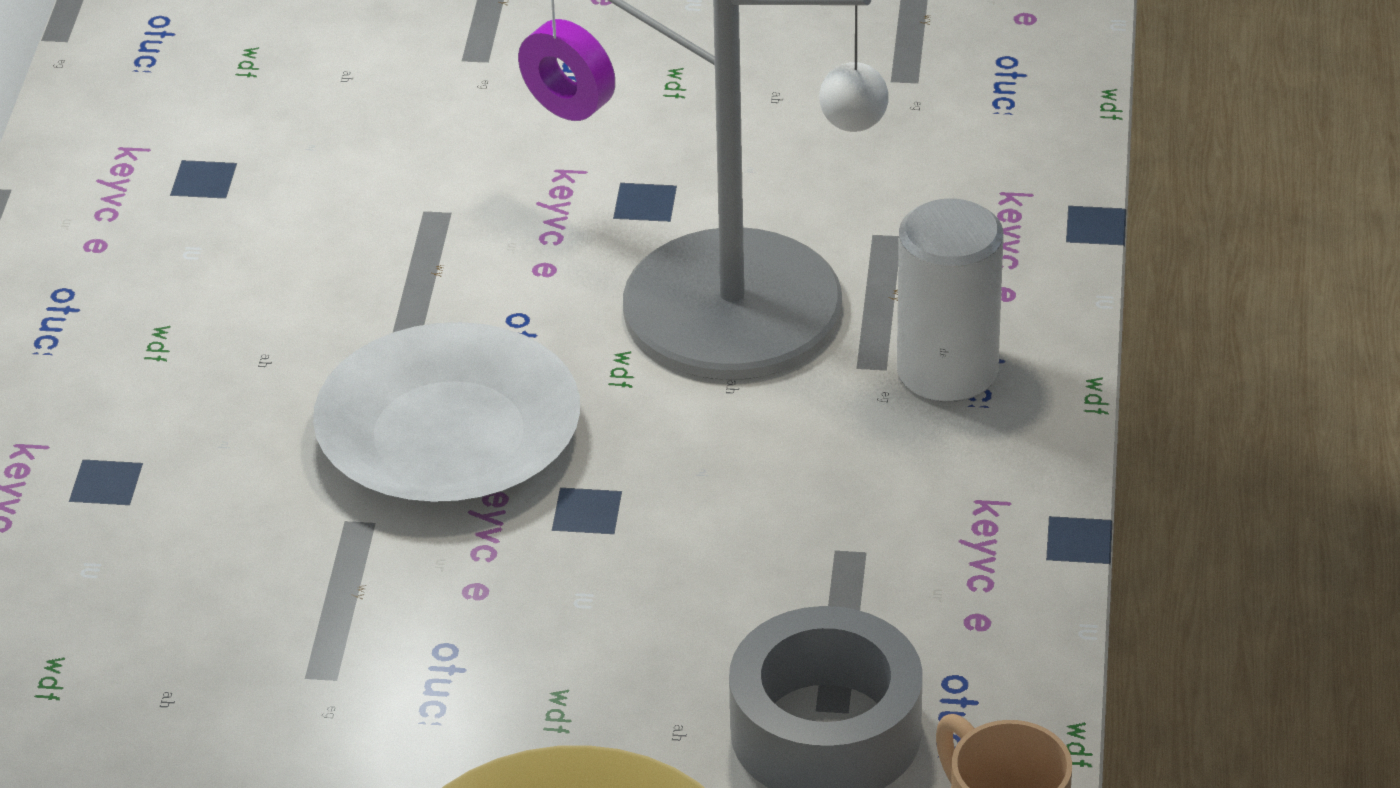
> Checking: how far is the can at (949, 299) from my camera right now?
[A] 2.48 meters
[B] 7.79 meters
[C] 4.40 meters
A
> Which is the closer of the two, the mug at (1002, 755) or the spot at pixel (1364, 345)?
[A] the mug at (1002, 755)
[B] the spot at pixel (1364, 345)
A
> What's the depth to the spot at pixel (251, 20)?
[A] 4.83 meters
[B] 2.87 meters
B
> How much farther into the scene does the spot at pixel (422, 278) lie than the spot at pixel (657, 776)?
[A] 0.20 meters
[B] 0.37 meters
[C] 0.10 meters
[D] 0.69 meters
B
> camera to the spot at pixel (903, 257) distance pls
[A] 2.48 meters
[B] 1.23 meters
A
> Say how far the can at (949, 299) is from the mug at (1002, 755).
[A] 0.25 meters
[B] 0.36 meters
B
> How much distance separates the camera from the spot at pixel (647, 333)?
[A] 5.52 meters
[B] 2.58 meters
B
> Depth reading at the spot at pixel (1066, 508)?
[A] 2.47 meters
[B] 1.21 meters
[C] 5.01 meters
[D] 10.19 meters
A
